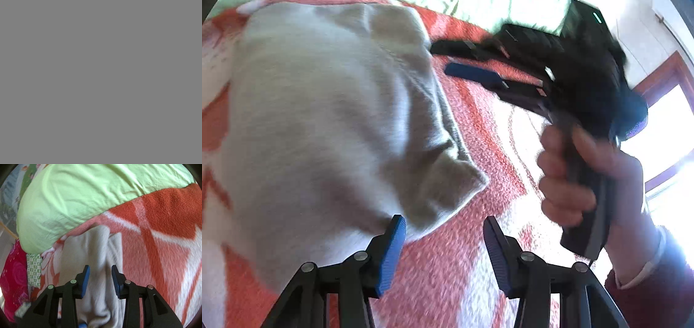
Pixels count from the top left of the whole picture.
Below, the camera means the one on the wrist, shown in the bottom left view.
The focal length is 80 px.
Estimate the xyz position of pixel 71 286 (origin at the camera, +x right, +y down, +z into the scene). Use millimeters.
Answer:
(-30, 41, 71)

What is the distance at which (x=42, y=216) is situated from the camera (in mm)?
243

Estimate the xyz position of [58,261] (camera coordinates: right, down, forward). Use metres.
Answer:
(-0.220, 0.077, 0.363)

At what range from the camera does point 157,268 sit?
11.9 centimetres

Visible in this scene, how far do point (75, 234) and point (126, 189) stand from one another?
0.867ft

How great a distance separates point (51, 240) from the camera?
399mm

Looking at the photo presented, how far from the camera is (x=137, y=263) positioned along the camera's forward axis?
0.499 ft

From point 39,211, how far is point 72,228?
168 millimetres

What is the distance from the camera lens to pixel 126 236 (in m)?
0.196

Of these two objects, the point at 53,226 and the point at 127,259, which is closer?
the point at 127,259

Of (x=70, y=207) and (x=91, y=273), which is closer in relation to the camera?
(x=91, y=273)

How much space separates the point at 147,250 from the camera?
5.74 inches

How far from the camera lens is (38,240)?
0.393 meters

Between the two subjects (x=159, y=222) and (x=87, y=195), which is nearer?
(x=159, y=222)

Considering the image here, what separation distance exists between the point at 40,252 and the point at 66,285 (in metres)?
0.698

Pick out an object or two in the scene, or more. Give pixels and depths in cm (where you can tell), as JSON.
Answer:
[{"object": "blanket", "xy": [164, 227], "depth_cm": 13.2}, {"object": "light green pillow", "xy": [76, 195], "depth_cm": 19.5}, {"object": "garment", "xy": [96, 264], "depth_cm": 15.4}, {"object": "red floral cloth", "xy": [12, 277]}]

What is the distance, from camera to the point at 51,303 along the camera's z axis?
0.046m

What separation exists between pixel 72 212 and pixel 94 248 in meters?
0.157
